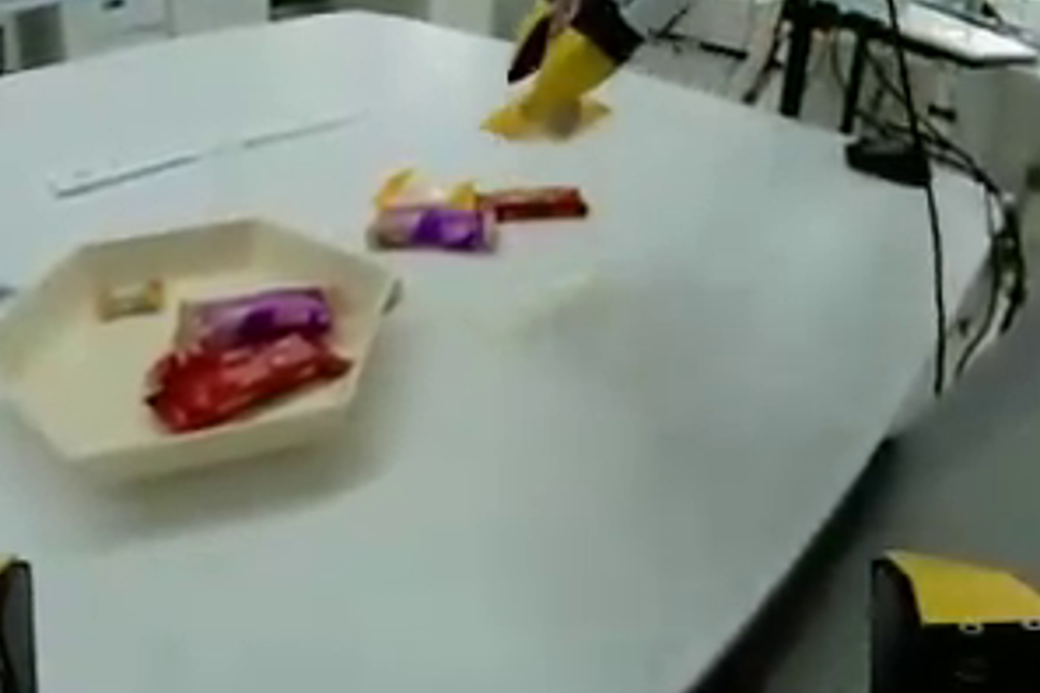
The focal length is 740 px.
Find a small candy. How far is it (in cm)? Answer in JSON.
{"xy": [232, 323], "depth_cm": 35.9}
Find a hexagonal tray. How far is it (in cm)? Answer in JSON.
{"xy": [68, 369], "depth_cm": 34.0}
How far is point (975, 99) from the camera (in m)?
1.900
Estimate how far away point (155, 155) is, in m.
0.644
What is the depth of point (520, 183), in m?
0.592
